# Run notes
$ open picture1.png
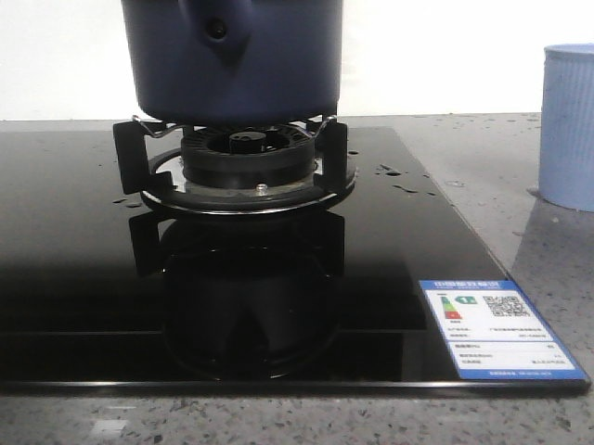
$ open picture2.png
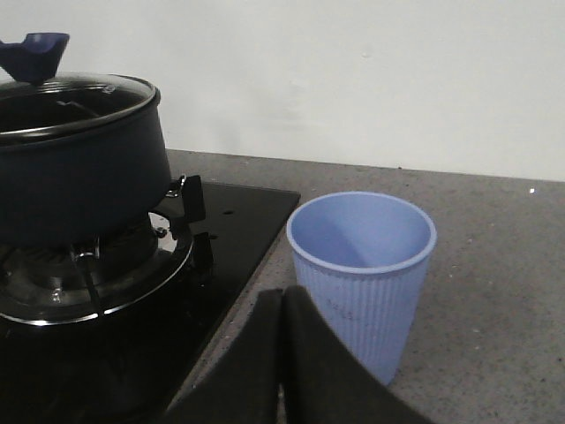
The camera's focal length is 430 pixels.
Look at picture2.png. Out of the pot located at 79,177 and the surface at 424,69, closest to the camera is the pot located at 79,177.
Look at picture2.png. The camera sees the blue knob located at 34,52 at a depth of 0.317 m.
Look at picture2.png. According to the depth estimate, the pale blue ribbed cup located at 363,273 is 0.209 m from the camera.
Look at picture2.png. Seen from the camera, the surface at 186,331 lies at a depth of 0.321 m.
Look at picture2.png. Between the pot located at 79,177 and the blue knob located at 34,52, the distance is 0.103 m.
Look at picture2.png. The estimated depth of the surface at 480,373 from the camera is 0.280 m.
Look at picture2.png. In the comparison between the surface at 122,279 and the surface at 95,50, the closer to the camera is the surface at 122,279.
